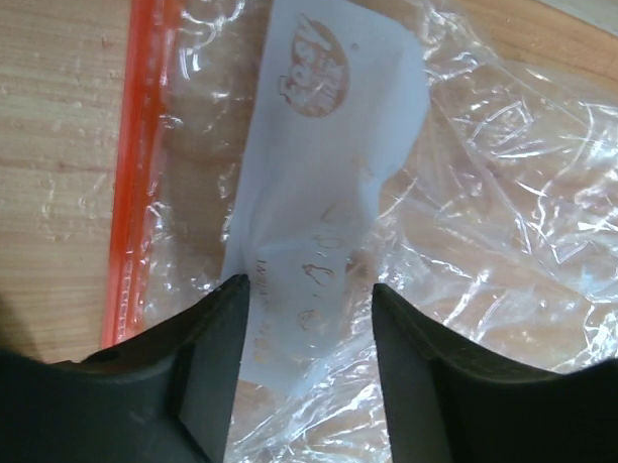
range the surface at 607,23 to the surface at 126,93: 15.7 cm.
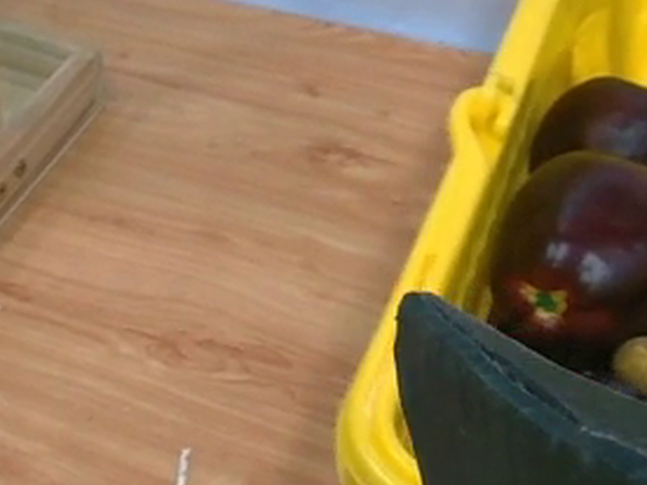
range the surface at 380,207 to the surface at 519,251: 25.9 cm.
